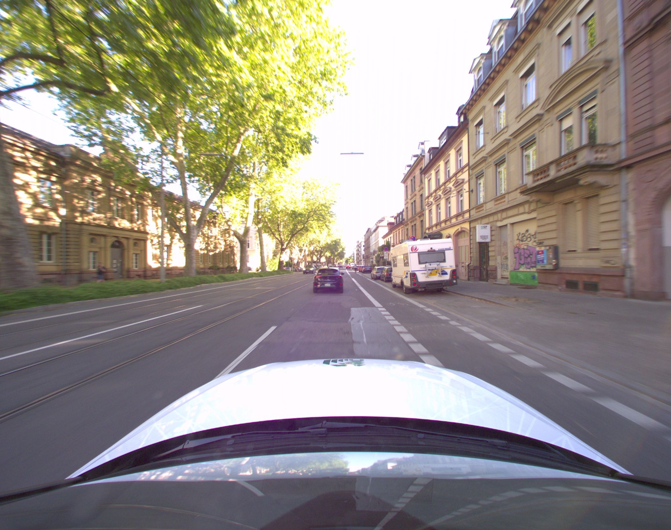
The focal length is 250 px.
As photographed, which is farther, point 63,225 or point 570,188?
point 63,225

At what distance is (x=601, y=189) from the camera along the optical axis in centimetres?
923

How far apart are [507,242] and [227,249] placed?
4351 centimetres

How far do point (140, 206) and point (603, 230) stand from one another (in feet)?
121

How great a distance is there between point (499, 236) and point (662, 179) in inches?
329

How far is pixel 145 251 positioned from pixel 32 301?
21.0 m

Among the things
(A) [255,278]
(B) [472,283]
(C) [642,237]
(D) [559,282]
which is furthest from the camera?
(A) [255,278]

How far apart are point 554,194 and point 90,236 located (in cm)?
3358

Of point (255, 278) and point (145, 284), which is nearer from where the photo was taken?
point (145, 284)

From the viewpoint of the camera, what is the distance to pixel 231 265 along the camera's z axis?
48.9 meters

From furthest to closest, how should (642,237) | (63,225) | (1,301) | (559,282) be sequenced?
(63,225), (559,282), (1,301), (642,237)

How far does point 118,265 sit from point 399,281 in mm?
27758

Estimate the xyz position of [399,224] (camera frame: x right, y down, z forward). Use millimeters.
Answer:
(10123, -6605, 42761)

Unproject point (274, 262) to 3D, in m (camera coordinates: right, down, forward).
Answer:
(-17.08, -0.21, 64.81)

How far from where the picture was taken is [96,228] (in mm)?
22402

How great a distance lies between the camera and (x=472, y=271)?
18808 mm

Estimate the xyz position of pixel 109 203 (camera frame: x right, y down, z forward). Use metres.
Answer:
(-21.98, -5.67, 23.89)

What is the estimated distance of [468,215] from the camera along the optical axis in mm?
19473

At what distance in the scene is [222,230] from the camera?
151ft

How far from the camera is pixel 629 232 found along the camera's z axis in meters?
8.40

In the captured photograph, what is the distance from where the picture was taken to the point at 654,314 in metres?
6.27

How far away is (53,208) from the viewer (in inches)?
781
